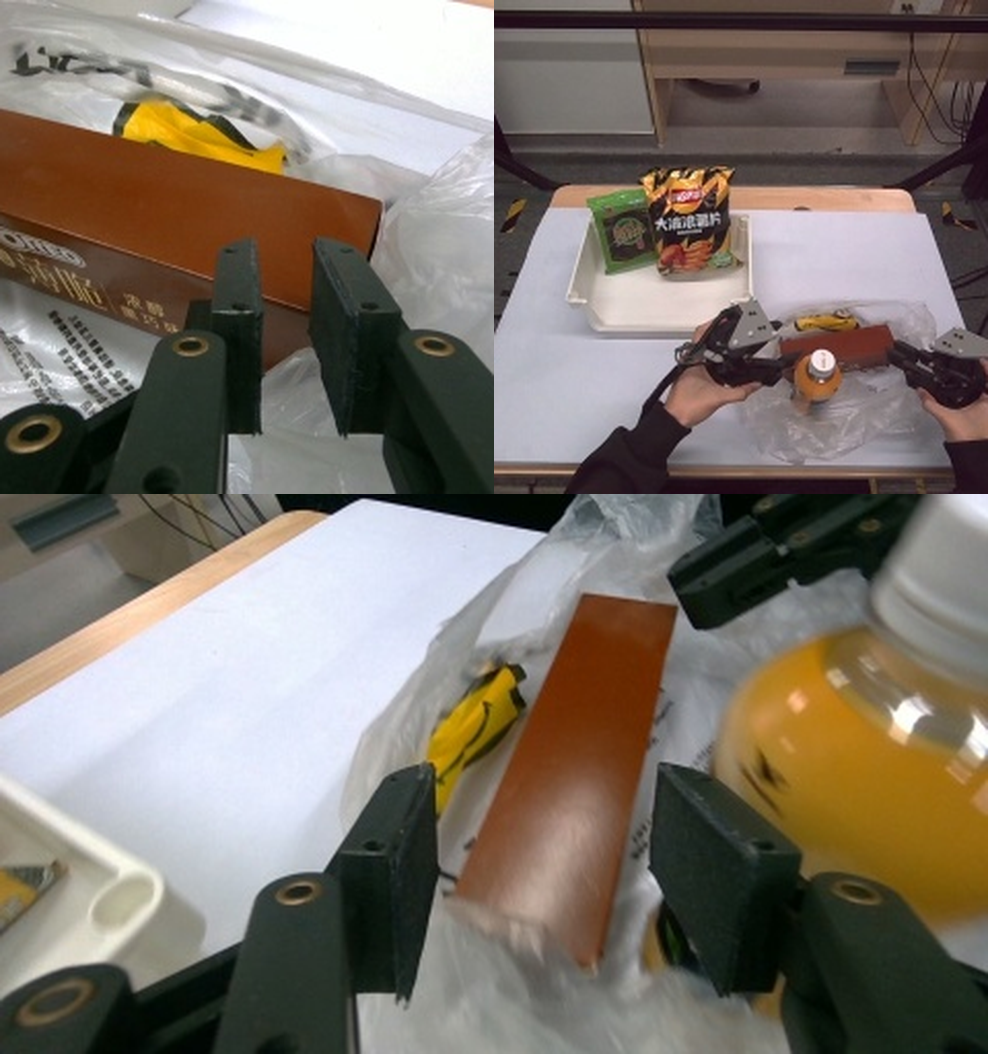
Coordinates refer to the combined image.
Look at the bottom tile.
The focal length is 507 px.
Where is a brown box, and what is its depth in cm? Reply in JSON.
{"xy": [577, 776], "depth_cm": 18.2}
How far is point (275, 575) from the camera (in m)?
0.403
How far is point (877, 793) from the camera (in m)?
0.080
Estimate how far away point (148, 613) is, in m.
0.407
